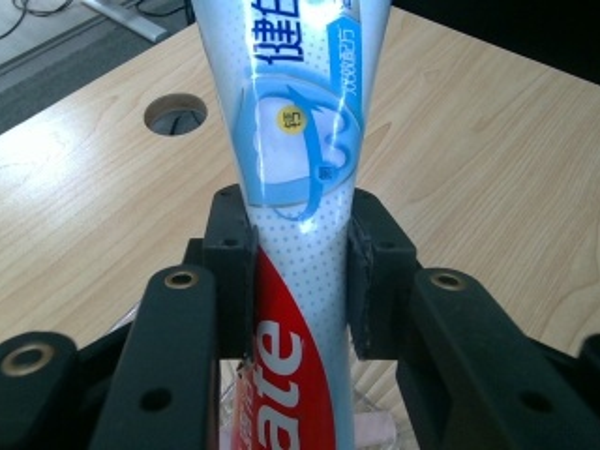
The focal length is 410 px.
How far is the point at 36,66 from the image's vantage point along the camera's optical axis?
4.146ft

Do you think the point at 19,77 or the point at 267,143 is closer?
the point at 267,143

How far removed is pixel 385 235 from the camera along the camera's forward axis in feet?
0.282

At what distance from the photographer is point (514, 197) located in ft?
0.915

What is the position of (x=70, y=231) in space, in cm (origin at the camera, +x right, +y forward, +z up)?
(-14.4, 24.3, -0.4)

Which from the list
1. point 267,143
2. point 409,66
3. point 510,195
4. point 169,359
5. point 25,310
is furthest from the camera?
point 409,66

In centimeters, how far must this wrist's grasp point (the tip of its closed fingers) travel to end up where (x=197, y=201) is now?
16.7

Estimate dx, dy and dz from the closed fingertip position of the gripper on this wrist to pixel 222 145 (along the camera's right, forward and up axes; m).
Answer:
(-0.052, 0.184, 0.053)

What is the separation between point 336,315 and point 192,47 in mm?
334

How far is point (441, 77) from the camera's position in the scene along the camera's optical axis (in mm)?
347

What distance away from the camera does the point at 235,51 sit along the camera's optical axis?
0.085 metres

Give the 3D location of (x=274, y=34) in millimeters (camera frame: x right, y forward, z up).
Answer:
(-5, 84, 39)

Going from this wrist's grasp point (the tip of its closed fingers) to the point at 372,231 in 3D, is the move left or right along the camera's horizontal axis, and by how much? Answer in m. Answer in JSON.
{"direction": "right", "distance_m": 0.019}

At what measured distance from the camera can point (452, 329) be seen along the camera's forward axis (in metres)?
0.065

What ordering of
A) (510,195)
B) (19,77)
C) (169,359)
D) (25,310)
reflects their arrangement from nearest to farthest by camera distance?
(169,359) → (25,310) → (510,195) → (19,77)

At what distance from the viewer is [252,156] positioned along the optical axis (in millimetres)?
87

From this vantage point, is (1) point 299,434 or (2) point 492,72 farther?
(2) point 492,72

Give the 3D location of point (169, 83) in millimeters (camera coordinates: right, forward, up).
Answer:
(-108, 326, 117)

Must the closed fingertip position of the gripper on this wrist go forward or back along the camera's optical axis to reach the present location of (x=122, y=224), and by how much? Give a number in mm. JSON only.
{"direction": "forward", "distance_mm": 141}

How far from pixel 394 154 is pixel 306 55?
21.9 centimetres

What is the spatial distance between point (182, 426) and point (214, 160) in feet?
0.822

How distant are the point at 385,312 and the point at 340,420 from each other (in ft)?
0.097

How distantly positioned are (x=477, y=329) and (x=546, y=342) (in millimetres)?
194

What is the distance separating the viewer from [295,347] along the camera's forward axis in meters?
0.087

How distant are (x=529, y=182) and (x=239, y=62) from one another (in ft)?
0.862

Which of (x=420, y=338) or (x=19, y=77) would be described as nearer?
(x=420, y=338)

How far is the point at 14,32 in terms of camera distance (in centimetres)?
135.6
